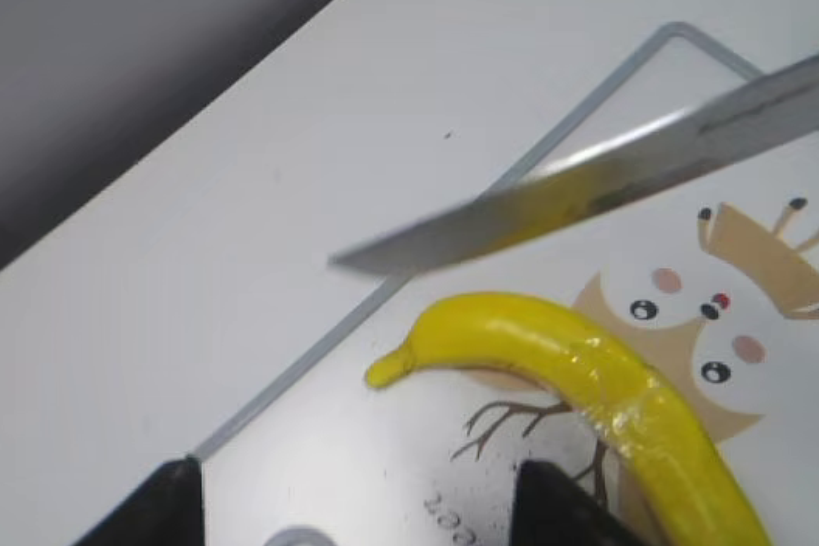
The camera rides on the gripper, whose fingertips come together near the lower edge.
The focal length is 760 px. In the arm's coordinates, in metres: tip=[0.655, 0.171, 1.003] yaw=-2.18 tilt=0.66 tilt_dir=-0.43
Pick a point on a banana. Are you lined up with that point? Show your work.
Banana: at (608, 379)
Where the gripper would land, going straight down: (416, 536)
Error right in the image ≈ 0.078 m
Error up in the image ≈ 0.060 m
Image right, in the arm's axes = (cos(yaw), sin(yaw)) = (cos(-2.18), sin(-2.18)) = (-0.572, -0.820)
Image up, in the arm's axes = (-sin(yaw), cos(yaw)) = (0.820, -0.572)
Move = error right × image right + error up × image up = 0.078 × (-0.572, -0.820) + 0.060 × (0.820, -0.572) = (0.005, -0.098) m
Target = tip + move = (0.655, 0.171) + (0.005, -0.098) = (0.660, 0.073) m
Distance to move = √(0.005² + (-0.098)²) = 0.098 m
Lined up (within 0.02 m)? 0.098 ≥ 0.02, so no
